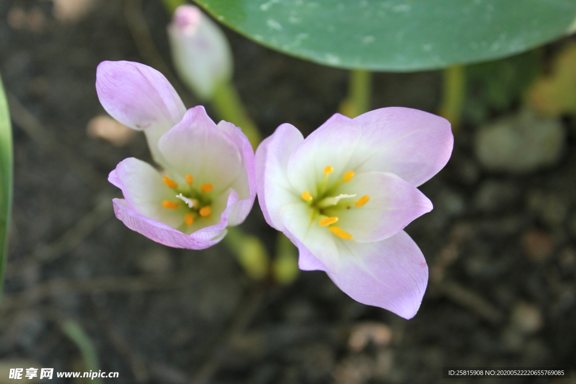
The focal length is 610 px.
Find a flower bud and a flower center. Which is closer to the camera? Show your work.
Flower bud: pixel (199, 51), depth ≈ 20.9 cm
Flower center: pixel (332, 202), depth ≈ 15.7 cm
Compare the depths: 15.7 < 20.9
Closer: flower center
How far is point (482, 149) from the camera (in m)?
0.263
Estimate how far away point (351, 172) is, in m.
0.155
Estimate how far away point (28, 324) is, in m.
0.234
